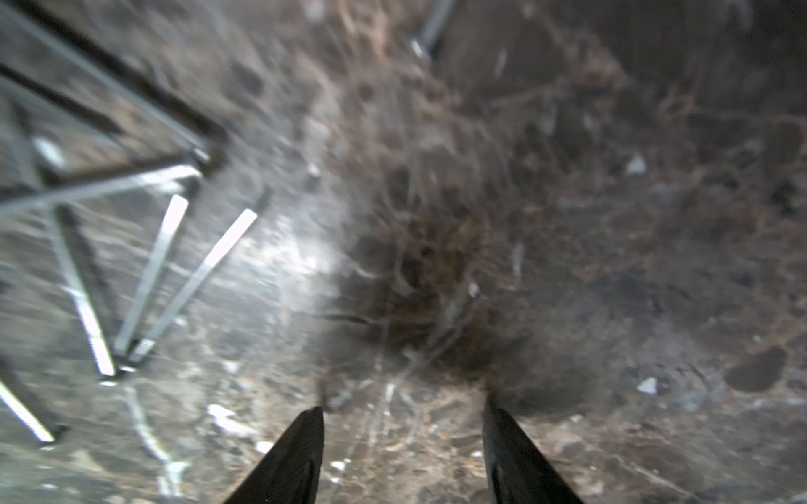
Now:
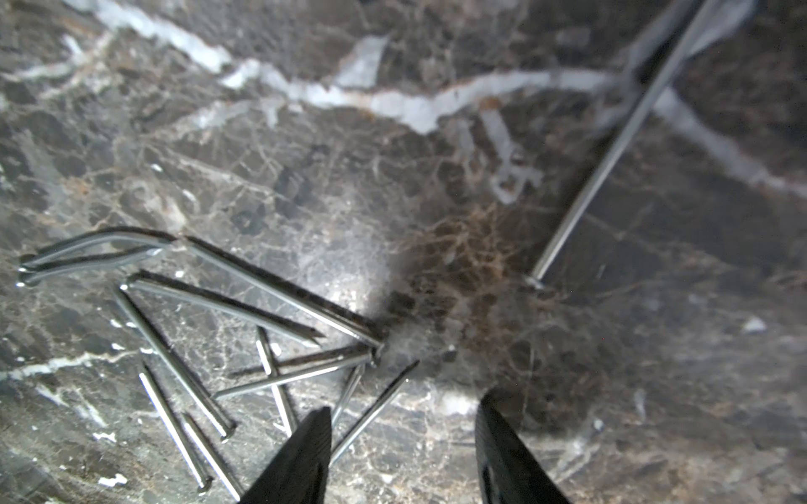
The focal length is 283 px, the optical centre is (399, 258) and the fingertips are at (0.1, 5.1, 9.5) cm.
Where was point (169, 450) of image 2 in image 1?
out of view
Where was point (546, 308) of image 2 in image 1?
[433, 117]
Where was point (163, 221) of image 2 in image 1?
out of view
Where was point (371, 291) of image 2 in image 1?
[196, 53]
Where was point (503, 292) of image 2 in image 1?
[383, 83]
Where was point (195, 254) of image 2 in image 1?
out of view
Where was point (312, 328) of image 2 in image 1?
[104, 115]
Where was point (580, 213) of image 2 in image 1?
out of view
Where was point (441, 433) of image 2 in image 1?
[299, 301]
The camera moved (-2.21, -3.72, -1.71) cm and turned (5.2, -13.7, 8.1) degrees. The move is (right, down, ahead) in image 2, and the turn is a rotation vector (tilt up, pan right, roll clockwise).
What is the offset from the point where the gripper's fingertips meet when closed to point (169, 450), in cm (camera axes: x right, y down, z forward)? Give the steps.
In image 1: out of view, so can't triangulate
Depth by eye ≈ 14.9 cm
Right of the camera ≈ -12.2 cm
Down from the camera ≈ 9.5 cm
From the fingertips = (right, down, depth) - fingertips = (-12.2, 9.5, 14.9) - (0.1, 5.1, 9.5) = (-12.3, 4.4, 5.4) cm
If I closed now, would that point be between the fingertips? no
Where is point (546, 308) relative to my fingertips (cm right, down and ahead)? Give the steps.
In image 1: (433, 117)
Lens distortion: small
With the camera's turn undone = (433, 117) rotated by (-5.2, 13.7, -8.1) degrees = (483, 134)
Shift in y = 134 - 308 = -174 px
Pixels from centre = 134 - 258 = -124 px
Depth = (focal length * move down - pixels from centre * move ahead) / shift = (283 * (-3.72) - (-124) * (-1.71)) / (-174) = (-1052.76 - 212.04) / (-174) = -1264.8 / (-174) = 7.3 cm
Right of the camera = (x - centre x) * depth / focal length = (546 - 399) * 7.3 / 283 = 3.8 cm
Down from the camera = (y - centre y) * depth / focal length = (308 - 258) * 7.3 / 283 = 1.3 cm
From the fingertips = (right, down, depth) - fingertips = (3.8, 1.3, 7.3) - (0.1, 5.1, 9.5) = (3.7, -3.8, -2.2) cm
If I closed now, would that point be between the fingertips? no
